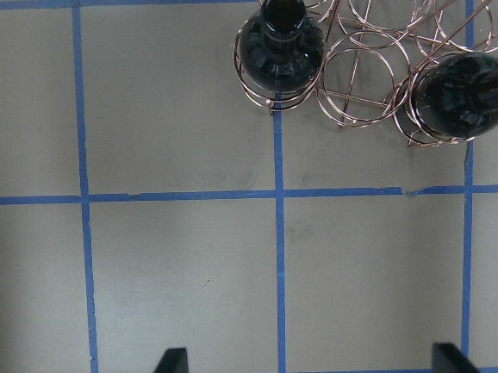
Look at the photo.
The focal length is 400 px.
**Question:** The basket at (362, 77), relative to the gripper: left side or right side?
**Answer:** right

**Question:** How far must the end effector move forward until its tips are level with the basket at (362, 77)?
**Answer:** 34.3 cm

